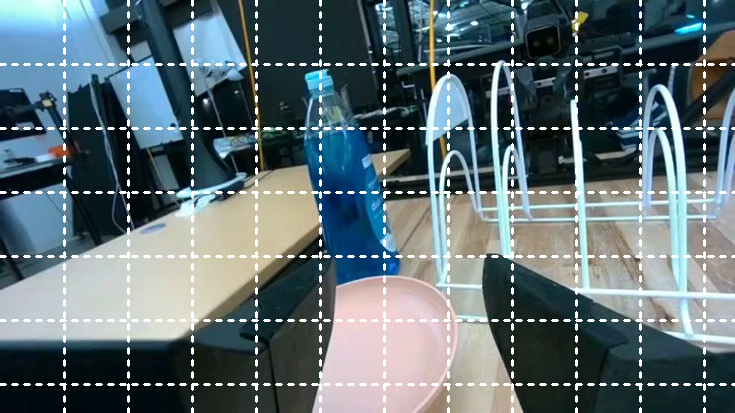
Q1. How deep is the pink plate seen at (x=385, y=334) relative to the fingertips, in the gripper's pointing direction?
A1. 21.6 centimetres

